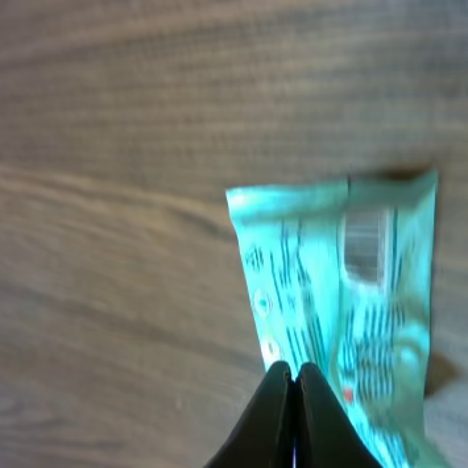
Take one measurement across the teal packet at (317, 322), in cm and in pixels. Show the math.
True size ≈ 7.3 cm
Opposite edges: (256, 324), (429, 319)
Size in the image = √((429 − 256)² + (324 − 319)²) = 173 px
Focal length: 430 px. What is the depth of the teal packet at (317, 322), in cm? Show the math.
Depth = focal length × true size ÷ size in the image = 430 × 7.3 ÷ 173 = 18.1 cm
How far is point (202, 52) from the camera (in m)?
0.170
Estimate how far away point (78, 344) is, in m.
0.246
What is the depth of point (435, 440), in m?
0.186
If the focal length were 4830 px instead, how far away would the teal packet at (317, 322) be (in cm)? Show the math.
Depth = focal length × true size ÷ size in the image = 4830 × 7.3 ÷ 173 = 203.8 cm
